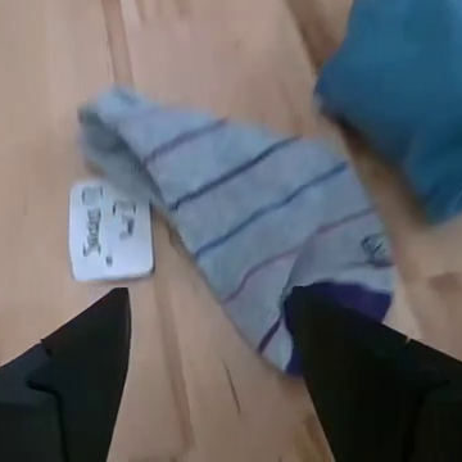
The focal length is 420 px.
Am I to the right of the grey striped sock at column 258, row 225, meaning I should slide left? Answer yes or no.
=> no
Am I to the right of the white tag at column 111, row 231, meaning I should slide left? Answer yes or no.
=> yes
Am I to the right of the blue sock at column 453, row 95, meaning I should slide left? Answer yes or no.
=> no
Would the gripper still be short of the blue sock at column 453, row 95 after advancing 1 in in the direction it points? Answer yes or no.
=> yes
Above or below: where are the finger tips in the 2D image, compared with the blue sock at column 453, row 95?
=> below
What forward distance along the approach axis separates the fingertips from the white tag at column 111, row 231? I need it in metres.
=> 0.075 m
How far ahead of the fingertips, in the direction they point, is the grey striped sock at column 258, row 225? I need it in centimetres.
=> 5.6 cm
